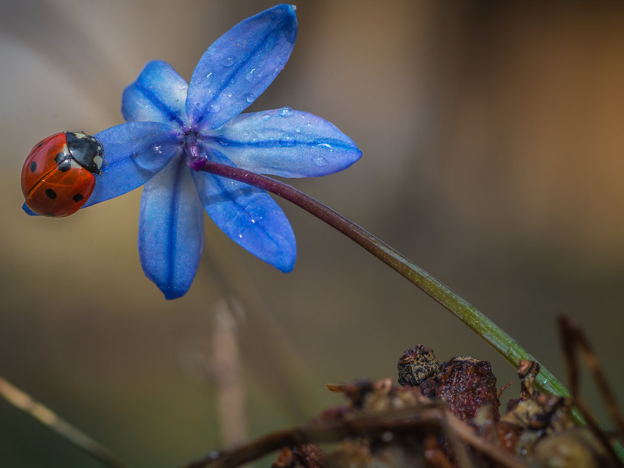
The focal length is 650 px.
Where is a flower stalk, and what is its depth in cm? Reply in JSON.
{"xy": [393, 263], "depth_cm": 4.4}
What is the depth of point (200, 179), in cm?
5.1
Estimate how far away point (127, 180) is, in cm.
4.9
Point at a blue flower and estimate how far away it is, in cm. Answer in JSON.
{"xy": [214, 139], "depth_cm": 5.1}
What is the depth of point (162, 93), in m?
0.052
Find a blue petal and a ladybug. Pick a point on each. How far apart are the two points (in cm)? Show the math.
Blue petal: at (284, 143), depth ≈ 4.9 cm
Ladybug: at (62, 173), depth ≈ 5.1 cm
Offset across the image ≈ 1.8 cm
Depth offset = 5.1 - 4.9 = 0.2 cm
Distance = √(offset across the image² + depth offset²) = √(1.8² + 0.2²) = 1.8 cm
